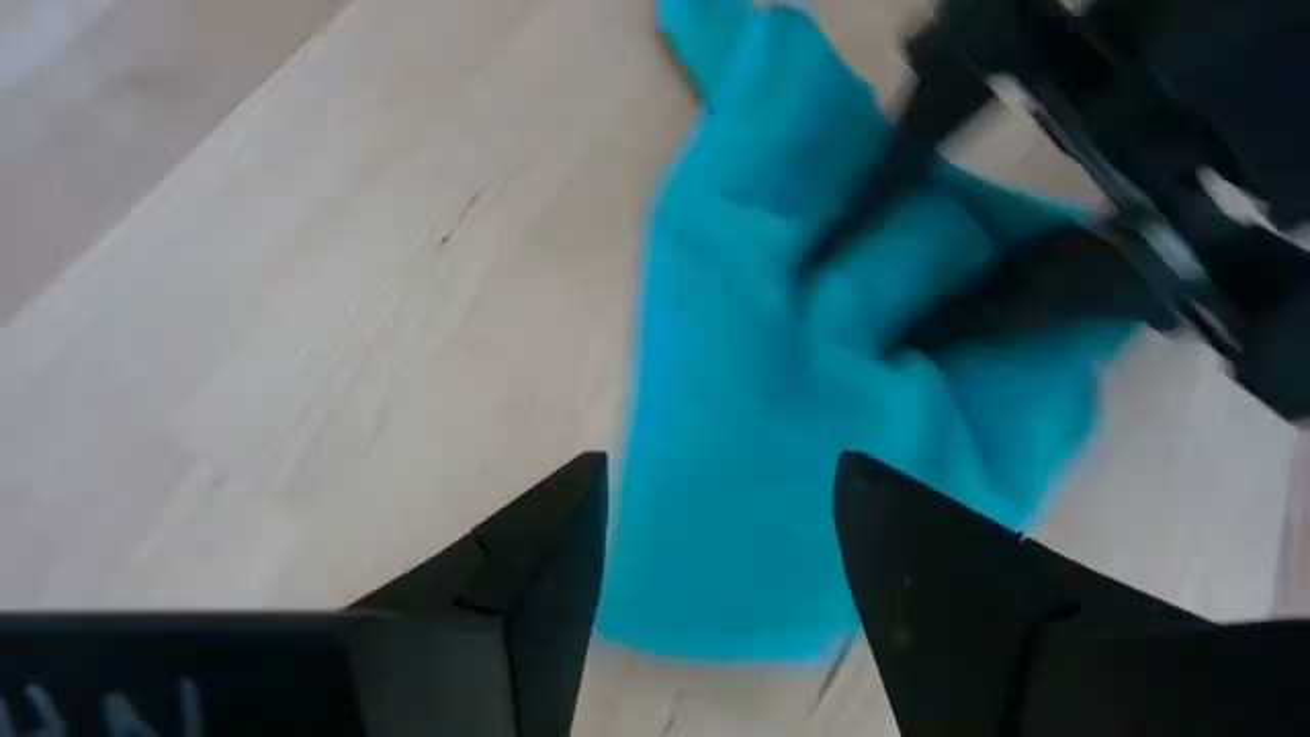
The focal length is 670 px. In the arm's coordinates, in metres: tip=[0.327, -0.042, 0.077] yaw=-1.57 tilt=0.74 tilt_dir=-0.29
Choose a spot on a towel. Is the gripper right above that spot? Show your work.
Towel: pixel (799, 451)
Where the gripper would land: (620, 545)
Offset right in the image: about 0.055 m
Offset up in the image: about 0.029 m
Image right, in the arm's axes = (cos(yaw), sin(yaw)) = (cos(-1.57), sin(-1.57)) = (0.001, -1.000)
Image up, in the arm's axes = (-sin(yaw), cos(yaw)) = (1.000, 0.001)
Move = offset right * image right + offset up * image up = 0.055 * (0.001, -1.000) + 0.029 * (1.000, 0.001) = (0.029, -0.055) m
New position = tip + move = (0.327, -0.042) + (0.029, -0.055) = (0.356, -0.097) m
Length of the move = sqrt(0.029^2 + (-0.055)^2) = 0.062 m
Lined up (within 0.02 m)? 0.062 >= 0.02, so no
